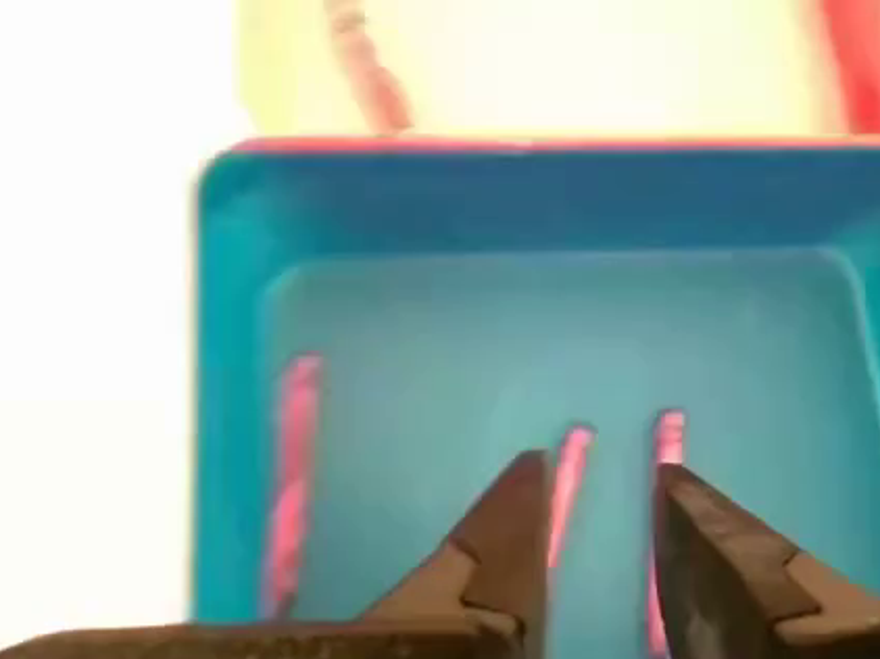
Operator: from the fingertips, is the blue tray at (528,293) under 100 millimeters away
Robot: No
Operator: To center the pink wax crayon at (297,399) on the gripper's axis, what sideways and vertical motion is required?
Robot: 99 millimeters to the left, 38 millimeters down
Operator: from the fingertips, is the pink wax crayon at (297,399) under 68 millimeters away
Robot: No
